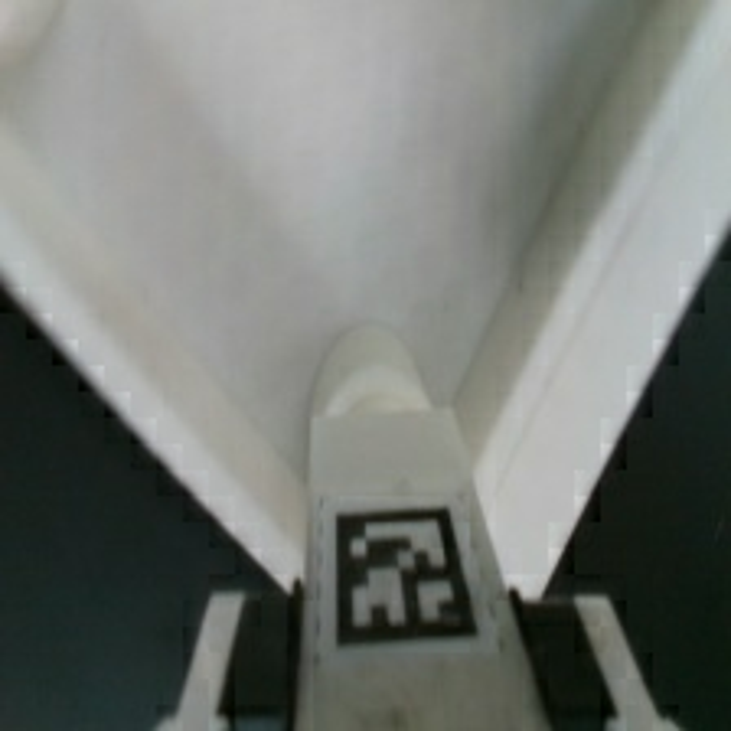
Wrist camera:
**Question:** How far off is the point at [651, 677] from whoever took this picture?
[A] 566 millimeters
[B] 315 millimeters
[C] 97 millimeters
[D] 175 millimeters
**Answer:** [D]

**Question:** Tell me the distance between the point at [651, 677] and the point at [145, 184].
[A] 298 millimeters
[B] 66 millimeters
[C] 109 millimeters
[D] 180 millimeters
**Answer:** [D]

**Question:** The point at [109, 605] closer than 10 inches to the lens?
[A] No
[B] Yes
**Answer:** [B]

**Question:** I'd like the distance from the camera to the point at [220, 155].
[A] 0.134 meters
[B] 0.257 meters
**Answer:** [A]

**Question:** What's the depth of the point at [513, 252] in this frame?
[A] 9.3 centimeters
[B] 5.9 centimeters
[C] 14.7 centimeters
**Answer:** [C]

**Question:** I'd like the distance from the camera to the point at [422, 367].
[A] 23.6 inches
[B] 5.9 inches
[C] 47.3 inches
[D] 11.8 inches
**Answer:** [B]

